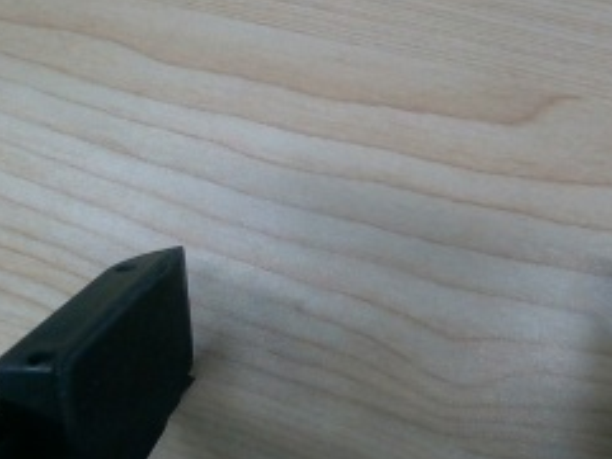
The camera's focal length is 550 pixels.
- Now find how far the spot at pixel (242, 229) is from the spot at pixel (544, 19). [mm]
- 96 mm
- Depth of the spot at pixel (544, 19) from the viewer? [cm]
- 14.1 cm
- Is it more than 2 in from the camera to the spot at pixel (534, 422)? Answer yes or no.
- Yes
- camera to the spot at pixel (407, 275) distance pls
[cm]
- 10.8 cm
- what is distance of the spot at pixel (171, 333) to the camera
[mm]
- 84 mm
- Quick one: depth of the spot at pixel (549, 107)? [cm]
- 12.6 cm
